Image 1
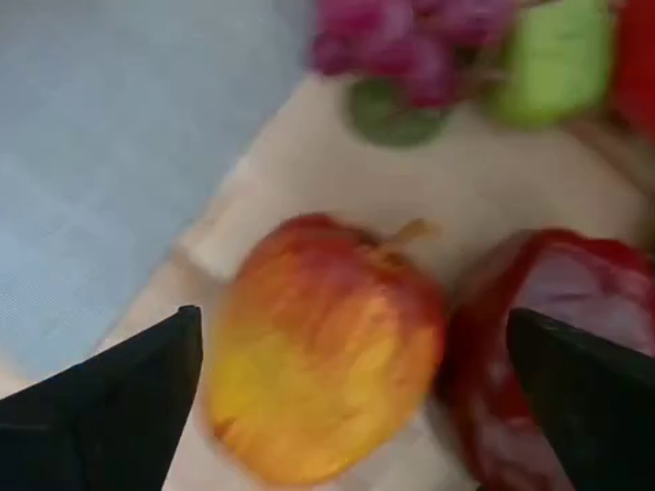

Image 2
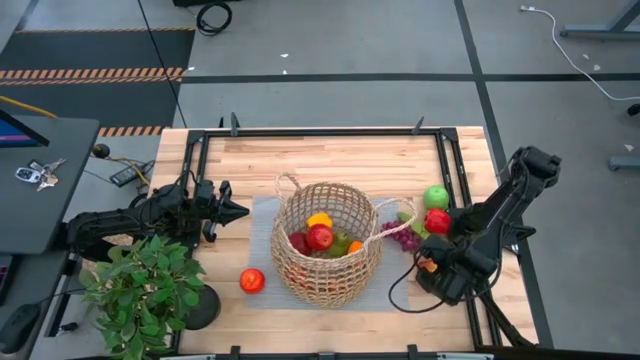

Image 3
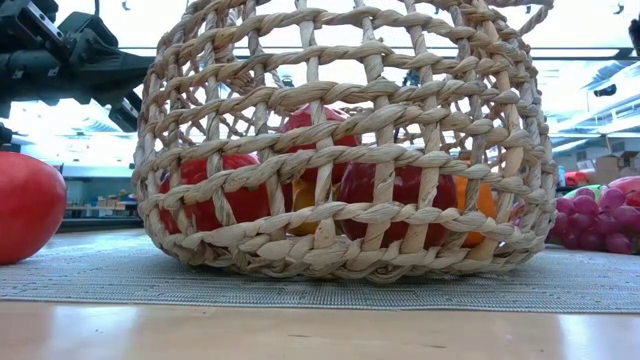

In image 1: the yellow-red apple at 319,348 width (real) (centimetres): 8
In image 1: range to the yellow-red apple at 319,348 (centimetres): 13
